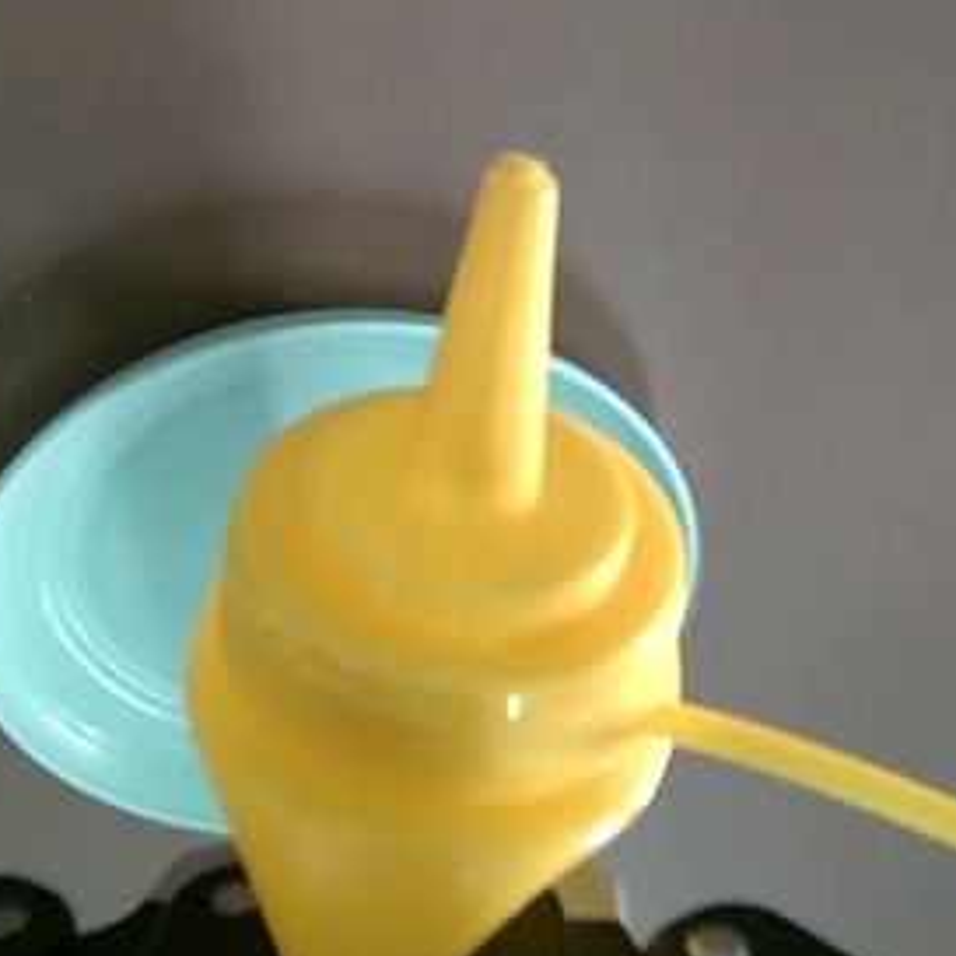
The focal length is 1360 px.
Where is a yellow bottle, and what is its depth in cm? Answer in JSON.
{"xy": [432, 660], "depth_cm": 10.3}
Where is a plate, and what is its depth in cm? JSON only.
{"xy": [92, 548], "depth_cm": 36.2}
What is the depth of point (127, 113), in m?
0.299
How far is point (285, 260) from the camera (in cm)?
32.8
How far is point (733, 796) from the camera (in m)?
0.506
